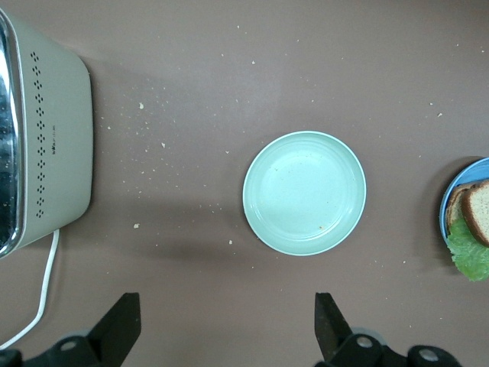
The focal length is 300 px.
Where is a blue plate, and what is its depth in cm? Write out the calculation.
Pixel: (304, 190)
Endpoints: (304, 131), (304, 254)
Span in the image = 254 − 131 = 123 px
Real span ≈ 19.9 cm
Distance from the camera = focal length × real span ÷ span in the image = 300 × 19.9 ÷ 123 = 48.5 cm
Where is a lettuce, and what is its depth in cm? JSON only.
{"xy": [469, 254], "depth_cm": 50.6}
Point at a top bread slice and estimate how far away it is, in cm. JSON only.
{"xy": [474, 200], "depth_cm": 49.1}
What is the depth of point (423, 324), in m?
0.552
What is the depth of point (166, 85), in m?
0.443
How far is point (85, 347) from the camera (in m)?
0.102
